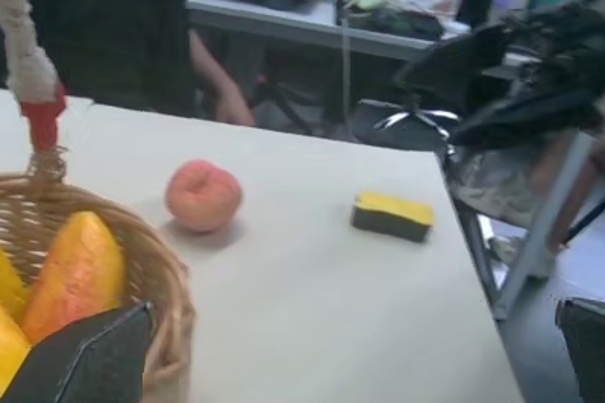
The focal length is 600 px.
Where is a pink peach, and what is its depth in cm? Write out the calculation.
Pixel: (202, 191)
Edge pixels: (170, 181), (234, 213)
Size in pixels = √((234 - 170)² + (213 - 181)²) = 72 px
Actual size ≈ 5.8 cm
Depth = focal length × actual size / size in pixels = 600 × 5.8 / 72 = 48.3 cm
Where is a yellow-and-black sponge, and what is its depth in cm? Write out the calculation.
Pixel: (381, 214)
Edge pixels: (354, 207), (430, 225)
Size in pixels = √((430 - 354)² + (225 - 207)²) = 78 px
Actual size ≈ 6.9 cm
Depth = focal length × actual size / size in pixels = 600 × 6.9 / 78 = 53.1 cm
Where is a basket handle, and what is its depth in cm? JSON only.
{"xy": [34, 79], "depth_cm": 28.7}
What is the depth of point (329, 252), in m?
0.51
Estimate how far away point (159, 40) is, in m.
0.92
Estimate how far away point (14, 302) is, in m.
0.31
